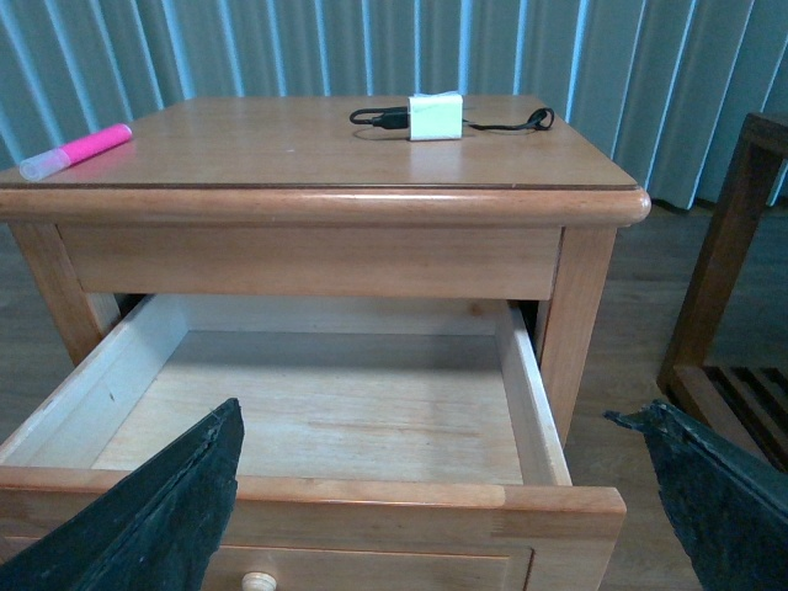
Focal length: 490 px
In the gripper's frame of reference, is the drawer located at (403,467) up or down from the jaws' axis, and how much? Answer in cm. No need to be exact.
Shift 23 centimetres down.

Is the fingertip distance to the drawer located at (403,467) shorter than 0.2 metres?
No.

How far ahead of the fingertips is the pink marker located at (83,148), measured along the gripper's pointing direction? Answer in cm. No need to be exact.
35 centimetres forward.

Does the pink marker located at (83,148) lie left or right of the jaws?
Going by the photo, left.

